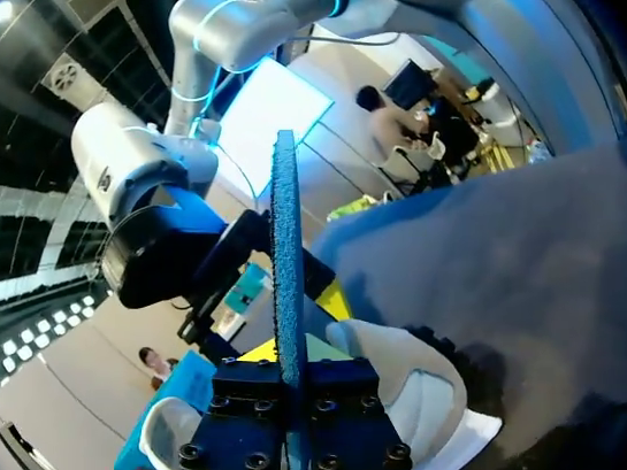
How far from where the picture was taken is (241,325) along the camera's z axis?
163.3 cm

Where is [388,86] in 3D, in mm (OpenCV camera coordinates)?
(759, -1459, 1998)

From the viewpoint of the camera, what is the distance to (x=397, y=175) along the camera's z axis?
1.890 m

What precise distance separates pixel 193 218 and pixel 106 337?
102.35 inches

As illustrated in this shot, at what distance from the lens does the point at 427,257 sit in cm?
29.0

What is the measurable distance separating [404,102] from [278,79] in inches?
51.38

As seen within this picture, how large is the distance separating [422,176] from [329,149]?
801 millimetres

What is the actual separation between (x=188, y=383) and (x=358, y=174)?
6.377ft

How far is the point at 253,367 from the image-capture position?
0.254ft

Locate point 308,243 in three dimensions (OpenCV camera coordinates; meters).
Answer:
(-0.043, 0.075, 2.271)

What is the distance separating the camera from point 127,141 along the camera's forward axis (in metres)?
0.165

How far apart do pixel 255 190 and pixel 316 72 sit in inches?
54.56

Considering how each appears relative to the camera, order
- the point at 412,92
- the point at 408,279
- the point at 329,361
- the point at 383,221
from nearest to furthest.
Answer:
the point at 329,361, the point at 408,279, the point at 383,221, the point at 412,92

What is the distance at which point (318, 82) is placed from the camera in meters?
2.065

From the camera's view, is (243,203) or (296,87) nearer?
(296,87)

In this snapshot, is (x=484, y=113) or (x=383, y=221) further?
(x=484, y=113)

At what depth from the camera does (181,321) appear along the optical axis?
2.233 metres

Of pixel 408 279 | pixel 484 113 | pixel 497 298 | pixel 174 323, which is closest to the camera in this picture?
pixel 497 298

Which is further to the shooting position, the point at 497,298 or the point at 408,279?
the point at 408,279

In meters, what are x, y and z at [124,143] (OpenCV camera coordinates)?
(-0.172, -0.088, 0.163)

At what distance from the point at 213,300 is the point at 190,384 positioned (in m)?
0.459

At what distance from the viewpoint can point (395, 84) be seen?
6.369 ft

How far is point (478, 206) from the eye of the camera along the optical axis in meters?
0.258
